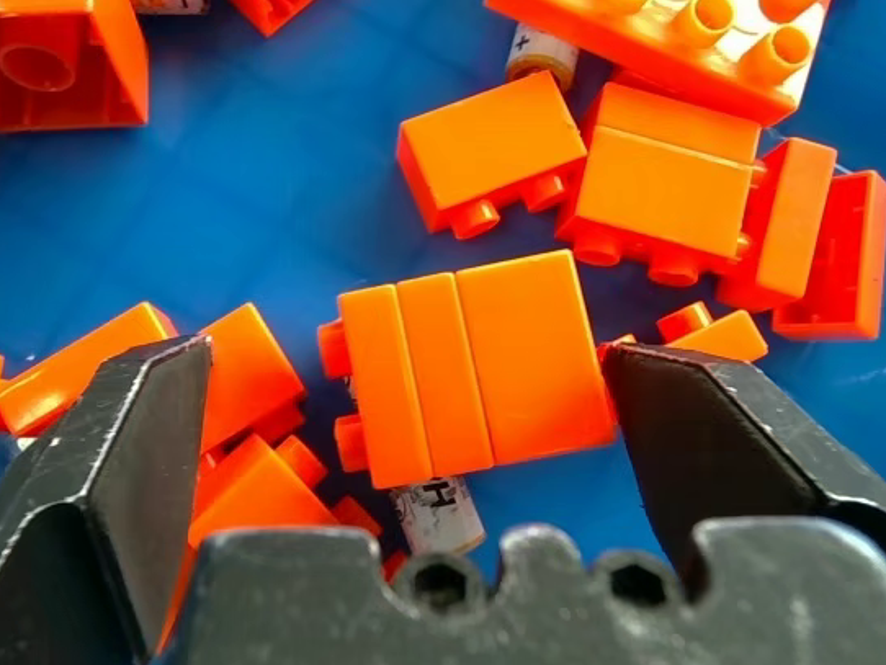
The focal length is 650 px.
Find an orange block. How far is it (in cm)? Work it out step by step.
Pixel: (504, 146)
Endpoints: (411, 189), (574, 126)
Span in the image = sqrt((574 - 411)**2 + (189 - 126)**2) = 175 px
Physical span ~ 3.3 cm
Distance = focal length * physical span / span in the image = 650 * 3.3 / 175 = 12.3 cm
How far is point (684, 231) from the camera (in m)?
0.116
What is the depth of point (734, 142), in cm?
12.0
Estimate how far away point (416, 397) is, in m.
0.101
